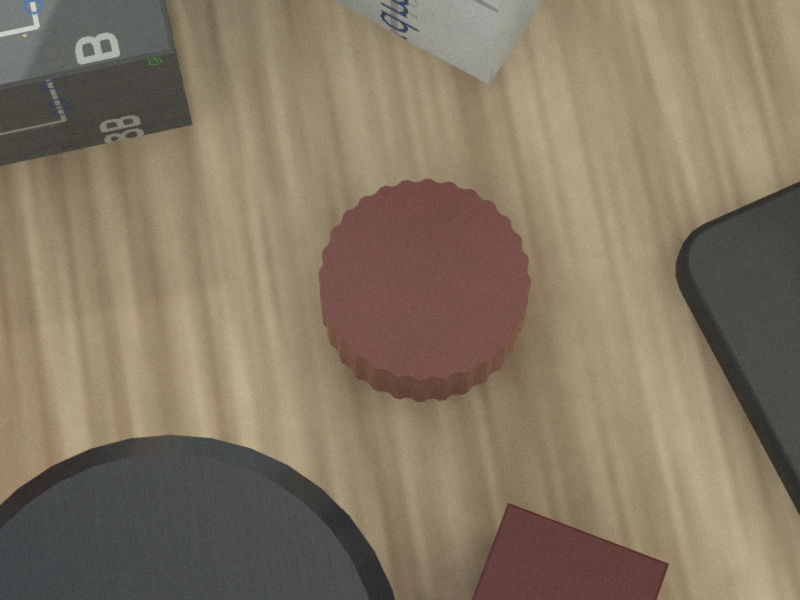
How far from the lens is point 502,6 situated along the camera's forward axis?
406mm

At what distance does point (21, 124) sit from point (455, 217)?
95 millimetres

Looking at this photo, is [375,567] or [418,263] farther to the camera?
[418,263]

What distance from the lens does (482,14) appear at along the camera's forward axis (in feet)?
1.342

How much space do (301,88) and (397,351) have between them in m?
0.073

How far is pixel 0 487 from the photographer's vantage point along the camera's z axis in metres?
0.411

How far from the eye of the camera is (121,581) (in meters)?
0.294

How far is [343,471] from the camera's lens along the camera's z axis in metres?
0.412

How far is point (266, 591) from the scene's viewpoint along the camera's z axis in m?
0.294

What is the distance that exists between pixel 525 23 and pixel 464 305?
7.5 cm

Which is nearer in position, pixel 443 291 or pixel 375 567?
pixel 375 567

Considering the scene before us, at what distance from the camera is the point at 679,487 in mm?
412

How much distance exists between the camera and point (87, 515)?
29.8cm

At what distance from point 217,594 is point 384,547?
0.116 m

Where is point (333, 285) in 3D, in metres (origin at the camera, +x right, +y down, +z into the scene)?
(-0.014, -0.003, 0.406)

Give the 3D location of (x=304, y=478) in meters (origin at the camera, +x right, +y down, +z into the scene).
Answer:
(-0.015, 0.028, 0.303)

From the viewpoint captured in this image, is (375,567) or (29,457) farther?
(29,457)
